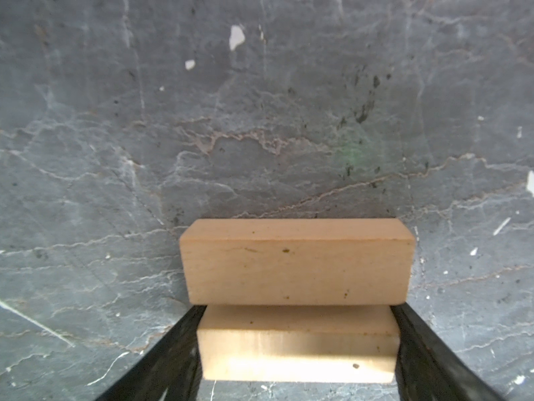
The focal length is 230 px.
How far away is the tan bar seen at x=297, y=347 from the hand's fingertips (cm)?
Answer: Looks like 1.7 cm.
